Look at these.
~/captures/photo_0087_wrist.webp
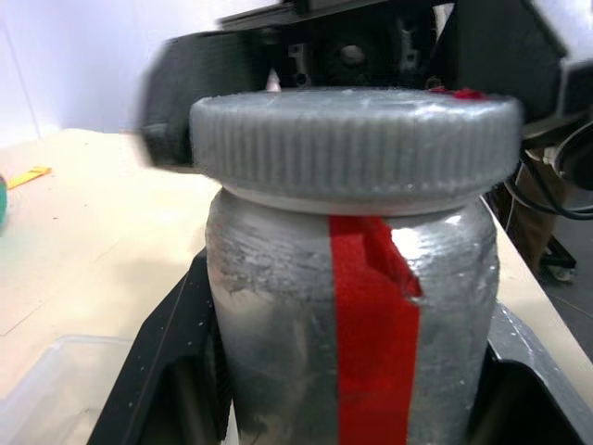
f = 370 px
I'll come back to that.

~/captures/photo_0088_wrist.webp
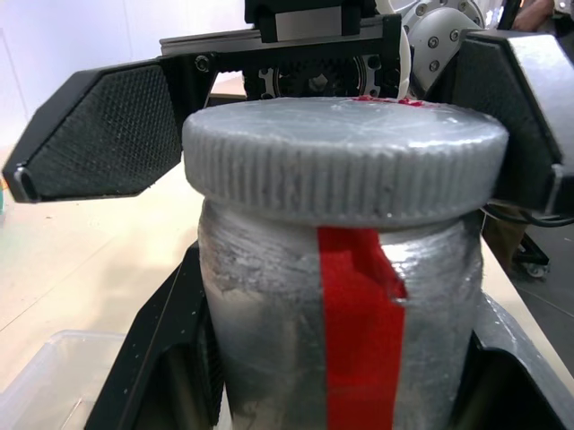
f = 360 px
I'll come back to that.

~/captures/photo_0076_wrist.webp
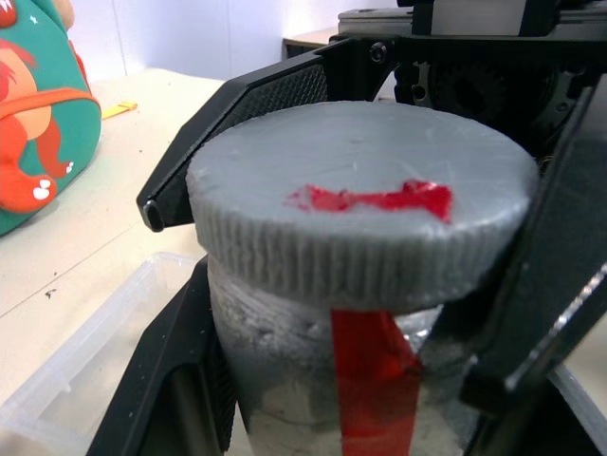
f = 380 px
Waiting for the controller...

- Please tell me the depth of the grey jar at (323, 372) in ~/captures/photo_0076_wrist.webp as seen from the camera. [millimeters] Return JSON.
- {"result_mm": 57}
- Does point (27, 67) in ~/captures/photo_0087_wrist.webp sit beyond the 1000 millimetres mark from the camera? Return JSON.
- {"result": false}
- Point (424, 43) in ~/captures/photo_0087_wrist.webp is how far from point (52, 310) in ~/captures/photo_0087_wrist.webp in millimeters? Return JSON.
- {"result_mm": 333}
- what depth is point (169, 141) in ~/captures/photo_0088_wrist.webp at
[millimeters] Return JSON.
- {"result_mm": 90}
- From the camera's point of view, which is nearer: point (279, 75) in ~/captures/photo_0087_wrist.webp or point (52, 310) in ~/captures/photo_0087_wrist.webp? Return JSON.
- {"result": "point (279, 75) in ~/captures/photo_0087_wrist.webp"}
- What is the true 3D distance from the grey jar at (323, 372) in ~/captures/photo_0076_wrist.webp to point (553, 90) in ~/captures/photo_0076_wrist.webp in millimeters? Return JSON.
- {"result_mm": 82}
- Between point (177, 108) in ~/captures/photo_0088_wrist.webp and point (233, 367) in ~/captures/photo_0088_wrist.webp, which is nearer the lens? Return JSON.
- {"result": "point (233, 367) in ~/captures/photo_0088_wrist.webp"}
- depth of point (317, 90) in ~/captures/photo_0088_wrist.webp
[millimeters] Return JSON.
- {"result_mm": 118}
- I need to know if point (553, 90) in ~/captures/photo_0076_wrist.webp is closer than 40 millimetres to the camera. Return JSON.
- {"result": false}
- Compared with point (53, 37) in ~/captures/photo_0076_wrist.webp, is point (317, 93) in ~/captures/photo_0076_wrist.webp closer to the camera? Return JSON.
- {"result": true}
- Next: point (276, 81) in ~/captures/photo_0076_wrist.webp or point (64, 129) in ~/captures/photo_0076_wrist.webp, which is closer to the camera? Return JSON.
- {"result": "point (276, 81) in ~/captures/photo_0076_wrist.webp"}
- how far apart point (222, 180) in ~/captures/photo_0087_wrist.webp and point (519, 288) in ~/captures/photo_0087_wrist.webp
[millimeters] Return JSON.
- {"result_mm": 354}
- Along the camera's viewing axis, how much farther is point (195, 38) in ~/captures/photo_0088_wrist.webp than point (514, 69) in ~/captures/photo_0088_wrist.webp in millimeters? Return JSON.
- {"result_mm": 52}
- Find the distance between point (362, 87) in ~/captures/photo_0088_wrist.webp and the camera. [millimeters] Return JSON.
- {"result_mm": 115}
